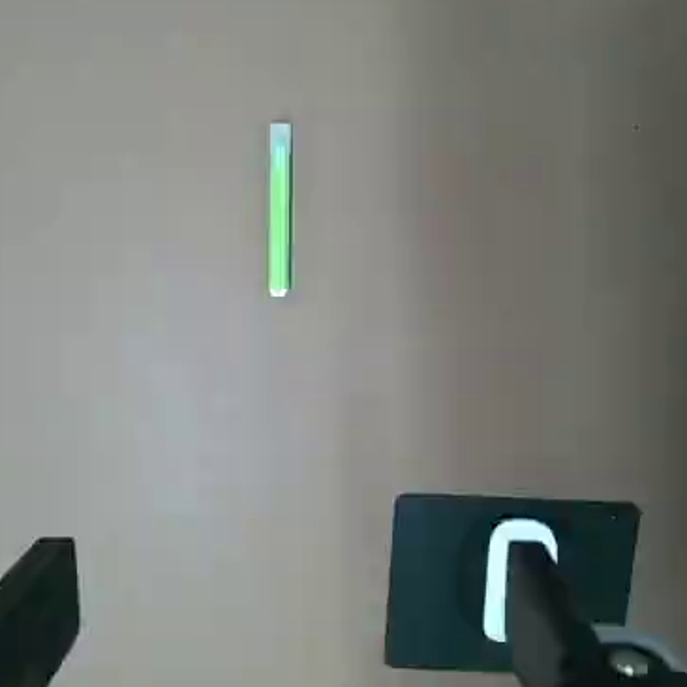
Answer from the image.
Q1. State the distance between the gripper fingertips and the light-green stick-like pen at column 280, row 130.
(1) 285 mm
(2) 182 mm
(3) 447 mm
A1. 3

